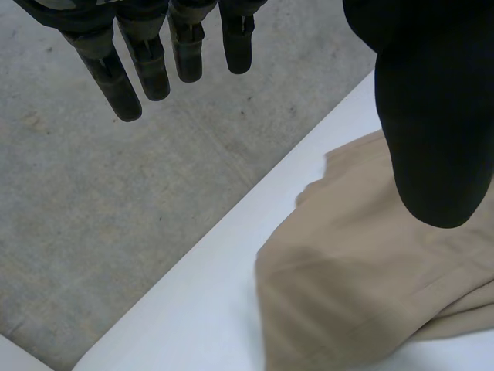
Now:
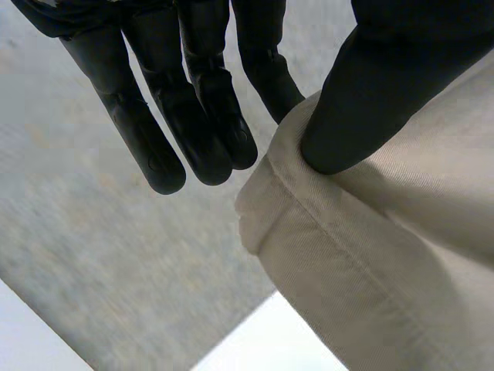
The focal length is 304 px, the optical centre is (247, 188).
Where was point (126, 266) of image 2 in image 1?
[29, 220]
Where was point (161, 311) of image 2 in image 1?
[76, 266]
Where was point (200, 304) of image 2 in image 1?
[120, 257]
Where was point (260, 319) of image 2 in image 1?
[184, 266]
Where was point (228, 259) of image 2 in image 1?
[147, 208]
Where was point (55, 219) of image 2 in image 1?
out of view
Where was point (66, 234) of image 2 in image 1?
out of view
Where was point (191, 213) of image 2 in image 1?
[101, 161]
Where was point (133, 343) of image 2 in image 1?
[47, 303]
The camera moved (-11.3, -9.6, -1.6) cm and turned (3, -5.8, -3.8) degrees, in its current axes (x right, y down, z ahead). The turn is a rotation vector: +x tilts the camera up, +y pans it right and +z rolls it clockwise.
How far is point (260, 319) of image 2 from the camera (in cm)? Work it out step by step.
Same point in image 1: (184, 266)
Lens distortion: small
Corrected for the turn = (184, 266) rotated by (-3, 5.8, 3.8) degrees = (209, 278)
Disparity in x = 209 − 260 = -51 px
Pixels from centre = 209 − 247 = -38 px
Depth = (focal length × move right − pixels from centre × move ahead) / disparity = (304 × (-11.3) − (-38) × (-1.6)) / (-51) = (-3435.2 − 60.8) / (-51) = -3496 / (-51) = 68.5 cm
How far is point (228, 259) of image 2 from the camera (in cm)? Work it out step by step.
Same point in image 1: (147, 208)
Lens distortion: small
Corrected for the turn = (147, 208) rotated by (-3, 5.8, 3.8) degrees = (178, 218)
Disparity in x = 178 − 228 = -50 px
Pixels from centre = 178 − 247 = -69 px
Depth = (focal length × move right − pixels from centre × move ahead) / disparity = (304 × (-11.3) − (-69) × (-1.6)) / (-50) = (-3435.2 − 110.4) / (-50) = -3545.6 / (-50) = 70.9 cm
